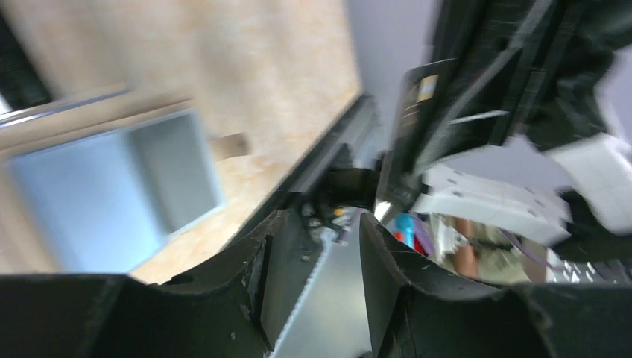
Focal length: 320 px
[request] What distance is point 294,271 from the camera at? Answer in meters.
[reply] 0.429
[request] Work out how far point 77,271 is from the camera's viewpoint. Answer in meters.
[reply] 0.202
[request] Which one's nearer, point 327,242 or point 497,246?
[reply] point 327,242
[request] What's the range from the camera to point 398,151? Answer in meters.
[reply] 0.166
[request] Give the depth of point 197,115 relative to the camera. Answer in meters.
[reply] 0.291
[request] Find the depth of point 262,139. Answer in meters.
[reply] 0.379
